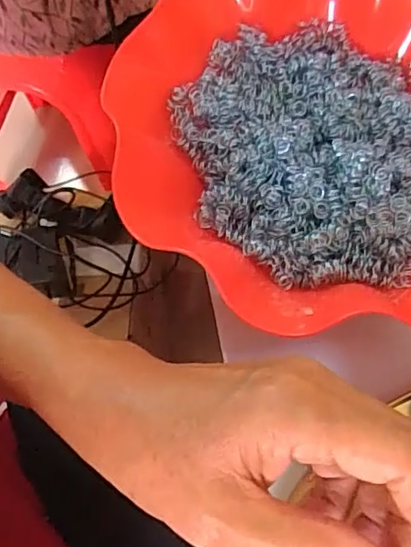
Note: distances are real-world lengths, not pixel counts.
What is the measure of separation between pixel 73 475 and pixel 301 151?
25.6 cm

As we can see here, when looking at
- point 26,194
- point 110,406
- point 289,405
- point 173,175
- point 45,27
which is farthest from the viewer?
point 26,194

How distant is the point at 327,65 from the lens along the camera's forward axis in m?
0.306

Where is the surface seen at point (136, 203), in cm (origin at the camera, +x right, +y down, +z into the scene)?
(-3.3, -3.5, 27.1)

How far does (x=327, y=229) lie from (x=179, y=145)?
0.097m

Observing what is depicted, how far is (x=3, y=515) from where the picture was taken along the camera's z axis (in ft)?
1.013

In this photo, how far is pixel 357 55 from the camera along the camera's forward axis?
12.33 inches

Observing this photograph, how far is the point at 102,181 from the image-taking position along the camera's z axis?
0.861 m

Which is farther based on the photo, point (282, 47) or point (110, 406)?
point (282, 47)

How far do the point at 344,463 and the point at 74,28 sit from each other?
0.606m

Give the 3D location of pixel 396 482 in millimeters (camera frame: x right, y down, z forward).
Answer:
(62, 67, 170)

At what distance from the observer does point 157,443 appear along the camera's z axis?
19.2cm

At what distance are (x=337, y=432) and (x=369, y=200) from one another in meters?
0.128

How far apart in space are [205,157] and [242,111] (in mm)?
32

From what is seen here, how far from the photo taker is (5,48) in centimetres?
67.5

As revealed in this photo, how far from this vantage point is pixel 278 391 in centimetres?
18.0

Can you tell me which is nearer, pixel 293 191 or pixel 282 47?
pixel 293 191

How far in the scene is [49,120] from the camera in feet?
4.368

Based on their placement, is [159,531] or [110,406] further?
[159,531]

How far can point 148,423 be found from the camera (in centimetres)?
20.0

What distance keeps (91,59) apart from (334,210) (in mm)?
568

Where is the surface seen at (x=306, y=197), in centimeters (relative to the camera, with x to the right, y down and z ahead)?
(5.1, -3.9, 26.7)

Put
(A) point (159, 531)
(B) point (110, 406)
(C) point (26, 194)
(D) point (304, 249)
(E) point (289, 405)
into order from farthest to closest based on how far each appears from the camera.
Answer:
(C) point (26, 194), (A) point (159, 531), (D) point (304, 249), (B) point (110, 406), (E) point (289, 405)
